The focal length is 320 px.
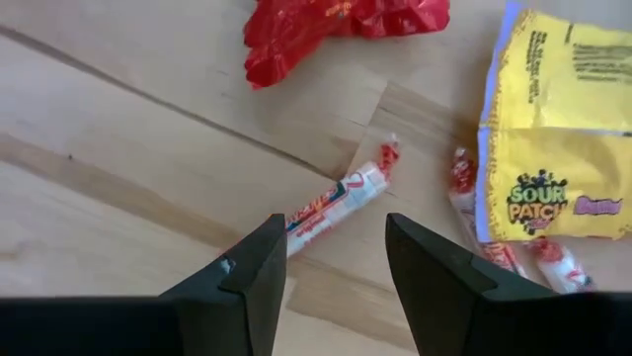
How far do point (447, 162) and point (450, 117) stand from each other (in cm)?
1.8

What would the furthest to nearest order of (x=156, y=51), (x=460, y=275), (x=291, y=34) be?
(x=156, y=51)
(x=291, y=34)
(x=460, y=275)

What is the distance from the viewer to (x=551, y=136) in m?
0.115

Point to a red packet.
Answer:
[336,24]

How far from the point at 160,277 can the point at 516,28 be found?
0.164 metres

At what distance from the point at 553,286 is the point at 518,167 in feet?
0.183

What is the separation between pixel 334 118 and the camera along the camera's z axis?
0.407ft

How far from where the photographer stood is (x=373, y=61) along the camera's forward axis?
0.121 m

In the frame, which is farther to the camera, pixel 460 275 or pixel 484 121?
pixel 484 121

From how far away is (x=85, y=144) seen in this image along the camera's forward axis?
12.3 cm

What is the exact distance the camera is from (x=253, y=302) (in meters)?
0.062

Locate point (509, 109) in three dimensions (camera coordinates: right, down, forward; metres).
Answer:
(0.070, -0.024, 0.114)

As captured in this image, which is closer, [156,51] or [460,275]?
[460,275]

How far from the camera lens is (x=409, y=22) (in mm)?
106

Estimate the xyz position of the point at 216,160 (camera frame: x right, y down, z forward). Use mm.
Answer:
(-38, -6, 125)

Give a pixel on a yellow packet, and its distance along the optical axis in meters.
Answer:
(558,129), 0.115 meters

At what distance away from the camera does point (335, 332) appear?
13.7 cm

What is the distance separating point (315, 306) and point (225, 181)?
6.4cm

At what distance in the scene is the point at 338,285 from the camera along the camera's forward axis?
0.440 ft
